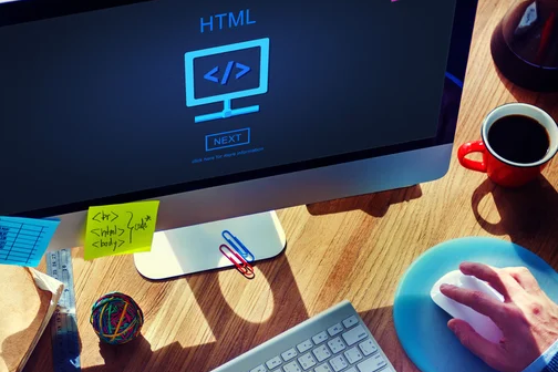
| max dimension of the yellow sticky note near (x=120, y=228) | 0.08 m. |
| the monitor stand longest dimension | 0.17 m. |
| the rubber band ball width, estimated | 0.06 m. |
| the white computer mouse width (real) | 0.05 m. |
